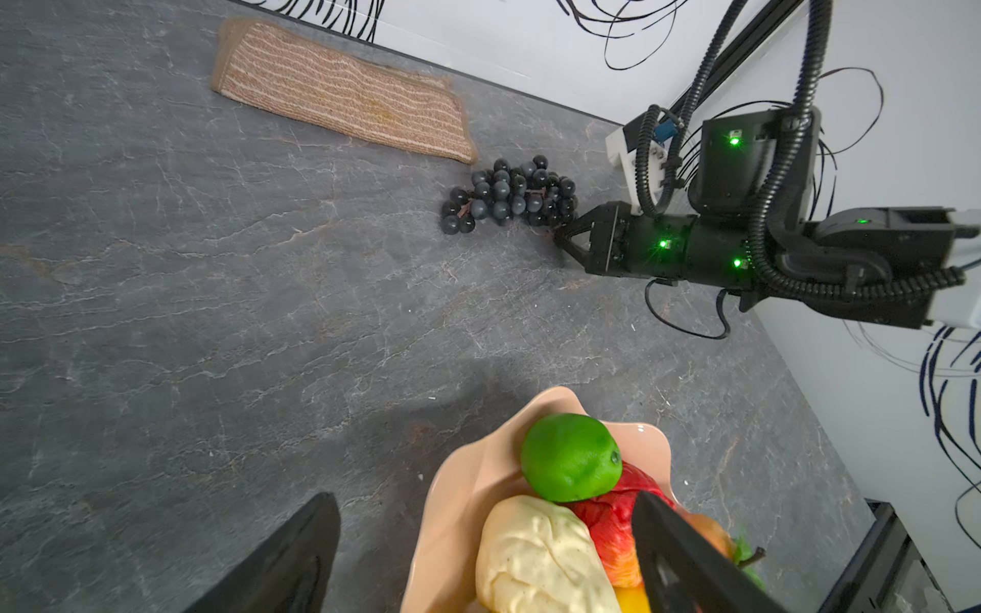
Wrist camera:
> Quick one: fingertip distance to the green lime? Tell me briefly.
Close to 4.6 inches.
